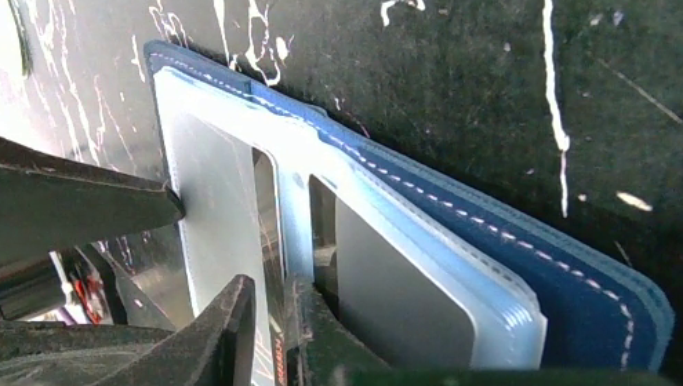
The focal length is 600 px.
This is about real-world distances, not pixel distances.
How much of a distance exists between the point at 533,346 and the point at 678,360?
0.061ft

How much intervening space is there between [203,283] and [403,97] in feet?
0.401

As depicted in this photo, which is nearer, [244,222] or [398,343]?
[398,343]

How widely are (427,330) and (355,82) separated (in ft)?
0.158

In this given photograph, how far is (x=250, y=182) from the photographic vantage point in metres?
0.149

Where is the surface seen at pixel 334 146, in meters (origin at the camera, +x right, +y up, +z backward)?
(-0.002, 0.009, -0.118)

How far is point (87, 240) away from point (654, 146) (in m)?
0.165

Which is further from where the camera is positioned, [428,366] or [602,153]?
[428,366]

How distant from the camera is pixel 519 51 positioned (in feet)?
0.283

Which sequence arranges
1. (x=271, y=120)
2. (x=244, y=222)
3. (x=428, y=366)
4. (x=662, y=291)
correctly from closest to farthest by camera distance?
(x=662, y=291), (x=428, y=366), (x=271, y=120), (x=244, y=222)

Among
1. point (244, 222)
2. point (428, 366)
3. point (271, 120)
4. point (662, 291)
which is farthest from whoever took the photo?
point (244, 222)

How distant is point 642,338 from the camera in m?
0.077

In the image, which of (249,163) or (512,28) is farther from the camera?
(249,163)

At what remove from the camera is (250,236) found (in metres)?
0.159

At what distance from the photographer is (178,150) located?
0.600 feet

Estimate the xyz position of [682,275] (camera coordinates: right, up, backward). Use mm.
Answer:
(43, -10, -78)

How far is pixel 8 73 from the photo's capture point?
1.346ft

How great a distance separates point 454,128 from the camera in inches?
3.94

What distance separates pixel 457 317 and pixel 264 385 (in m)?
0.121

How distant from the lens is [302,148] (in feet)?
0.406

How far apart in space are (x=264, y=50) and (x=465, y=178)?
6.0 cm

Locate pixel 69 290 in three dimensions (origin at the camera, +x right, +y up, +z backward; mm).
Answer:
(-202, -72, -428)

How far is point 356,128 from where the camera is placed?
0.121m
